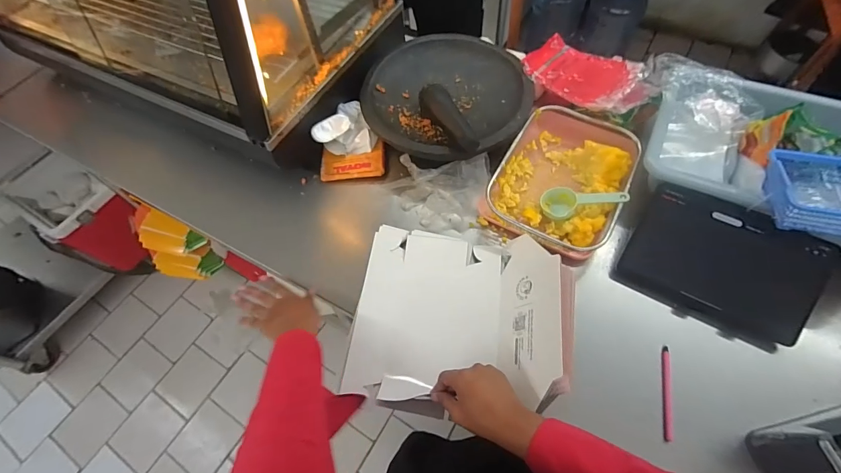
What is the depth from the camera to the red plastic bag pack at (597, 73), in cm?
77.1
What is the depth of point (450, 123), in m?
0.702
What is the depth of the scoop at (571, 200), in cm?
67.2
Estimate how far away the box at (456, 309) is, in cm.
56.8
